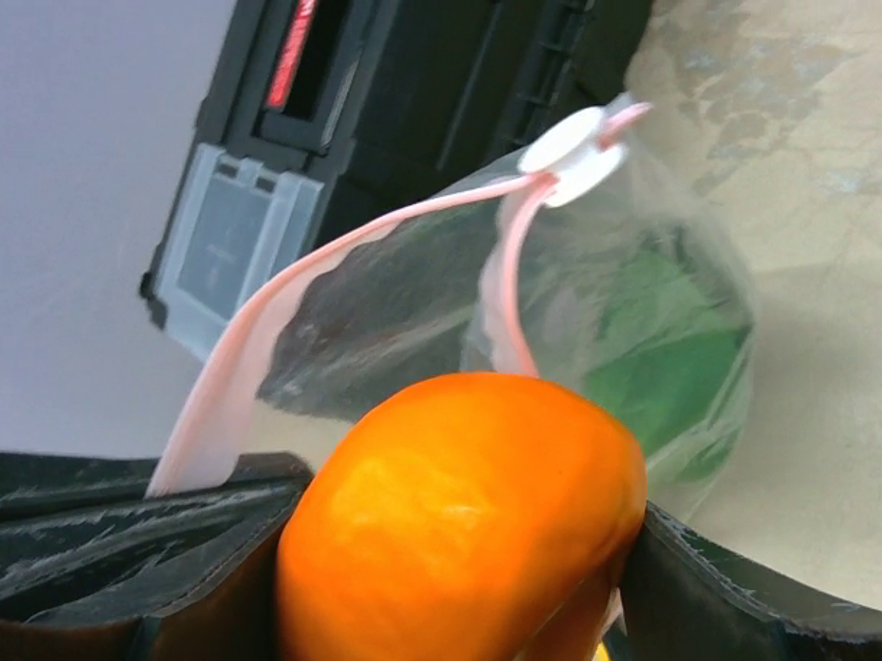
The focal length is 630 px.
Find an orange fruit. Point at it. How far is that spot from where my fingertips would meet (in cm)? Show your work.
Where the fingertips would meet: pixel (463, 510), depth ≈ 14.6 cm
Orange fruit: pixel (464, 524), depth ≈ 9.3 cm
Ahead = object depth − fingertip depth = 9.3 − 14.6 = -5.3 cm
Right of the fingertips ≈ 0.1 cm
Down from the fingertips ≈ -1.1 cm
Distance = √(ahead² + right² + down²) = √((-5.3)² + 0.1² + (-1.1)²) = 5.4 cm
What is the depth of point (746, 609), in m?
0.08
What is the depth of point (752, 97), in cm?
39.6
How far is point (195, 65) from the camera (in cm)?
72.6
